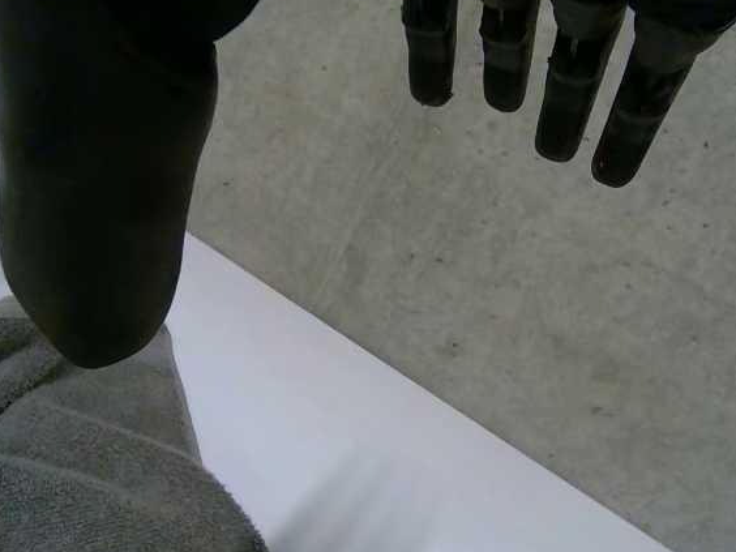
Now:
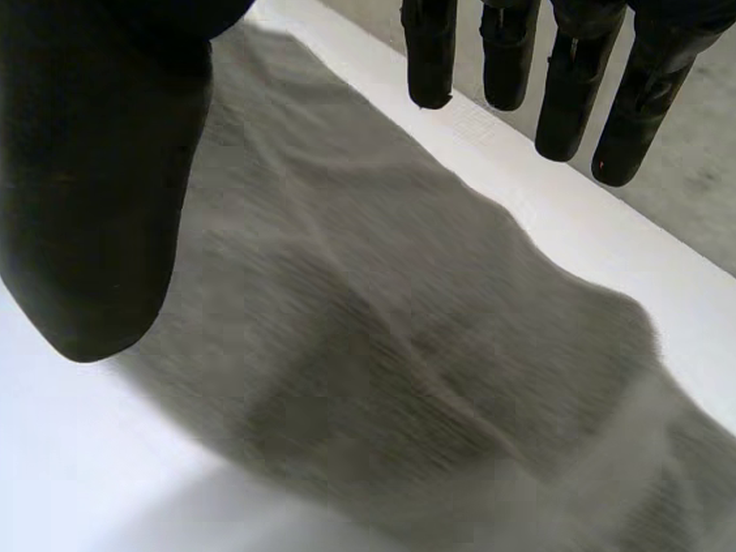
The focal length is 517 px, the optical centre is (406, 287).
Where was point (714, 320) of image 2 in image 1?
[467, 482]
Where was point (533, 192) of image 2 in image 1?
[304, 374]
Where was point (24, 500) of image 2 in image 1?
out of view
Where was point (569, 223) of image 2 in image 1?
[339, 404]
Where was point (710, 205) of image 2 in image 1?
[459, 368]
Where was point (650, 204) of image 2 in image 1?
[413, 367]
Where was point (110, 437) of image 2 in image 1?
out of view
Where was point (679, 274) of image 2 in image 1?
[438, 438]
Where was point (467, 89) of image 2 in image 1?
[243, 261]
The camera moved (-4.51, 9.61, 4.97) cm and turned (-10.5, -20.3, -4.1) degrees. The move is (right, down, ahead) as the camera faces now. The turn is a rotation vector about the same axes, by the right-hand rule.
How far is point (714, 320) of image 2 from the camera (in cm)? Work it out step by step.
Match in image 1: (467, 482)
Lens distortion: small
Corrected for the turn = (467, 482) rotated by (10.5, 20.3, 4.1) degrees = (649, 404)
Parallax in y = 404 - 320 = 84 px
Pixels from centre = 404 - 287 = 117 px
Depth = (focal length * move down - pixels from centre * move ahead) / parallax = (517 * 9.61 - 117 * 4.97) / 84 = (4968.37 - 581.49) / 84 = 4386.88 / 84 = 52.2 cm
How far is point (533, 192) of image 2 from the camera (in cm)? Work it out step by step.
Match in image 1: (304, 374)
Lens distortion: small
Corrected for the turn = (304, 374) rotated by (10.5, 20.3, 4.1) degrees = (487, 276)
Parallax in y = 276 - 192 = 84 px
Pixels from centre = 276 - 287 = -11 px
Depth = (focal length * move down - pixels from centre * move ahead) / parallax = (517 * 9.61 - (-11) * 4.97) / 84 = (4968.37 - (-54.67)) / 84 = 5023.04 / 84 = 59.8 cm
